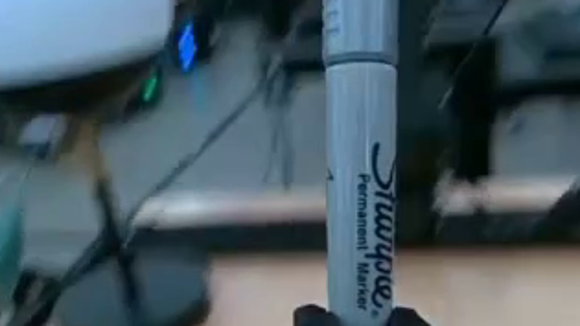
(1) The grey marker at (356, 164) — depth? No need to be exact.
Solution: 10 cm
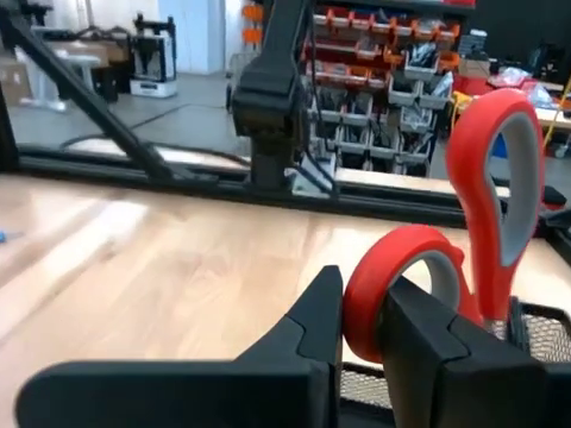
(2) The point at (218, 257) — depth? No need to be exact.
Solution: 39 cm
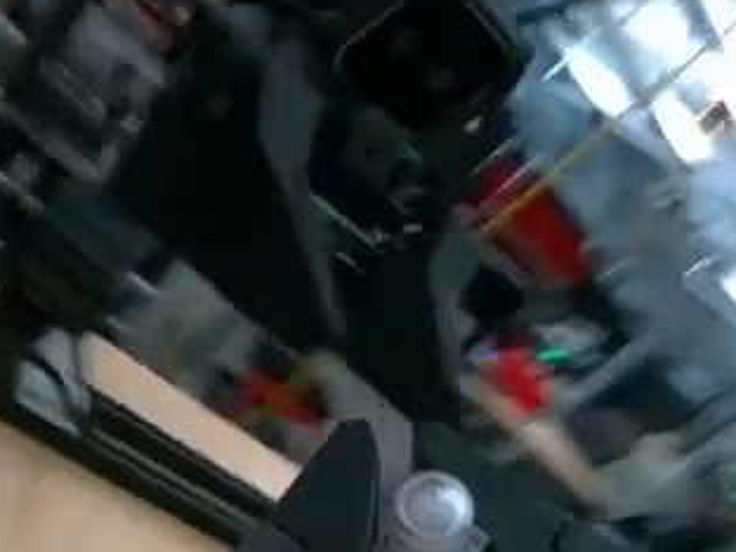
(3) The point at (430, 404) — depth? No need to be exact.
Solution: 20 cm
